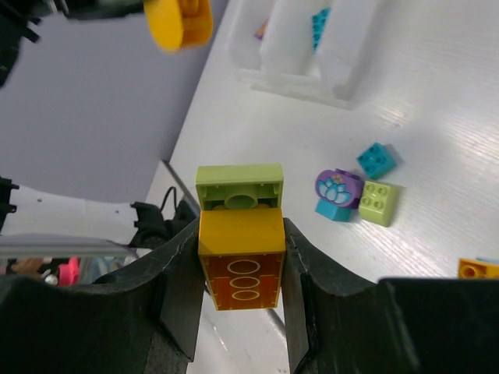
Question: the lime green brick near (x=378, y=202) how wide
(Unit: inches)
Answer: approximately 1.5 in

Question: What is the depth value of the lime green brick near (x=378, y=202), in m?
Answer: approximately 0.345 m

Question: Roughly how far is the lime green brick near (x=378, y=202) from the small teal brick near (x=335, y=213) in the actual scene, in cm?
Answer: approximately 5.4 cm

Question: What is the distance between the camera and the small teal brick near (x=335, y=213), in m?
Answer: approximately 0.376 m

